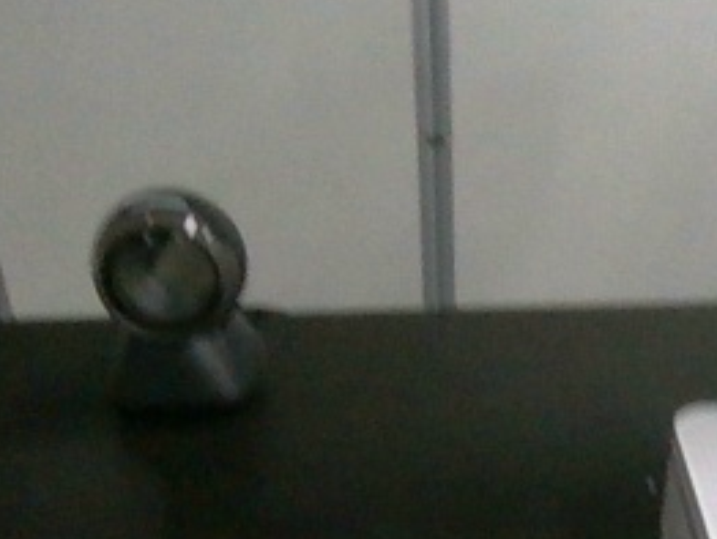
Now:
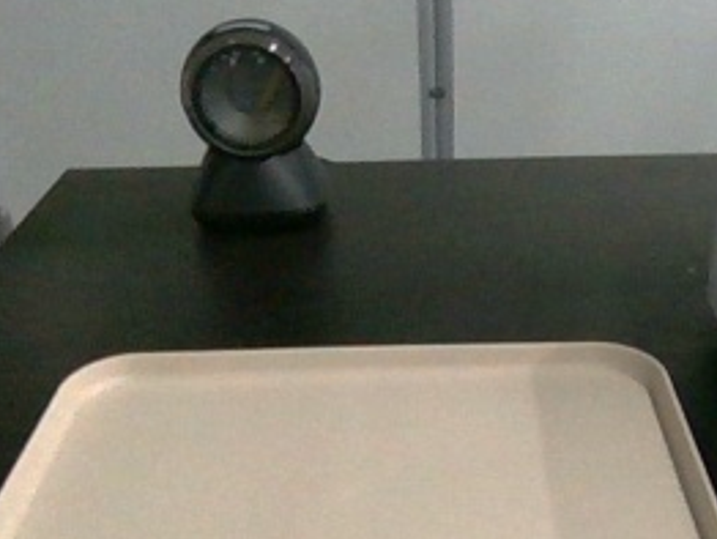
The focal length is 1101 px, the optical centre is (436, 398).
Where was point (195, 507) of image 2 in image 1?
out of view
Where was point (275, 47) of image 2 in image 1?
[192, 226]
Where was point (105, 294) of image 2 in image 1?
[1, 510]
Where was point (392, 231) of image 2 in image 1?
[328, 418]
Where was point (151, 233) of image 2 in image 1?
[66, 418]
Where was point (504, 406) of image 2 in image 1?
out of view
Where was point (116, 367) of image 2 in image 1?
out of view
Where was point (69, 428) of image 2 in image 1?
out of view
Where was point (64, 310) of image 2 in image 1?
out of view
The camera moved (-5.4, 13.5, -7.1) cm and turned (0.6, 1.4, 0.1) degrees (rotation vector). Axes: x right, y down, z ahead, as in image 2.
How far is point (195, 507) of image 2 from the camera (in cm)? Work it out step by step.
Match in image 1: out of view, so can't triangulate
Depth by eye ≈ 48.1 cm
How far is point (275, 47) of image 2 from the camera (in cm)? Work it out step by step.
Match in image 1: (192, 226)
Lens distortion: small
Corrected for the turn = (192, 226) rotated by (-0.6, -1.4, -0.1) degrees = (164, 237)
Disparity in y = 237 - 47 = 190 px
Pixels from centre = 237 - 398 = -161 px
Depth = (focal length × move down - pixels from centre × move ahead) / disparity = (1101 × 13.5 - (-161) × (-7.1)) / 190 = (14863.5 - 1143.1) / 190 = 13720.4 / 190 = 72.2 cm
